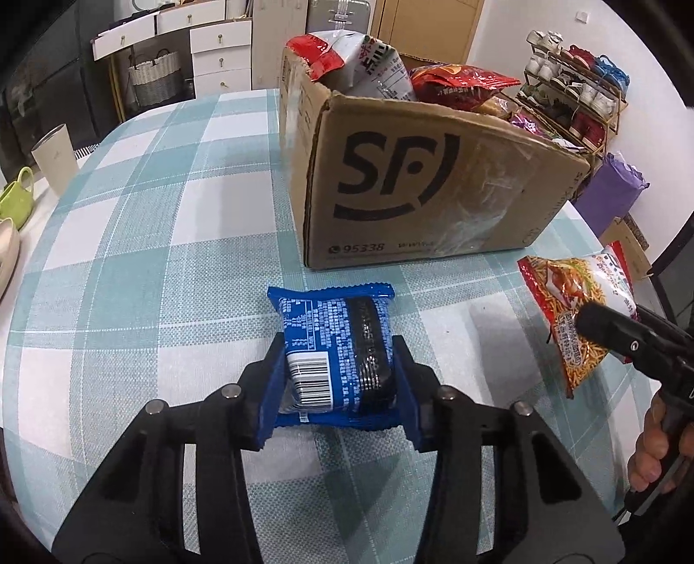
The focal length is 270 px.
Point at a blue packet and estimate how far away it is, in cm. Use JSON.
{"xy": [338, 339], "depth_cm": 10.9}
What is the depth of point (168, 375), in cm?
13.7
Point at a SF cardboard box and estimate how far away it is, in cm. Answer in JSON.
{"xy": [389, 181], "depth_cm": 13.5}
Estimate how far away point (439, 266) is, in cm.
21.6
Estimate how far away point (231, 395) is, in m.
0.071
